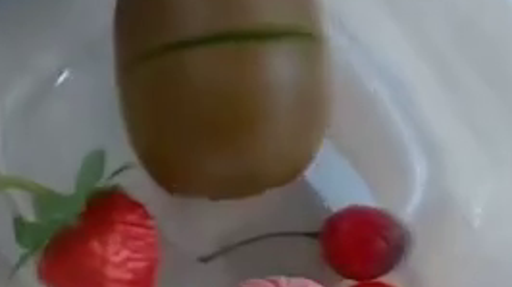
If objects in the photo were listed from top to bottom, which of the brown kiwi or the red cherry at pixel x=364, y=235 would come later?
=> the red cherry
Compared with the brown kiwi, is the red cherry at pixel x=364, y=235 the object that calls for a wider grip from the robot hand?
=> no
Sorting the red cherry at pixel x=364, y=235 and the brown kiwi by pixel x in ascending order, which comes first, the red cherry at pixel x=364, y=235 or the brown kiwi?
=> the brown kiwi
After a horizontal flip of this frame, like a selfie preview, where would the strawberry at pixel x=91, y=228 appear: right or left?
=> right
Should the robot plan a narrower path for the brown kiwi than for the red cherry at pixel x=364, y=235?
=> no
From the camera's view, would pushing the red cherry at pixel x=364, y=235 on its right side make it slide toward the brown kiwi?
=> yes
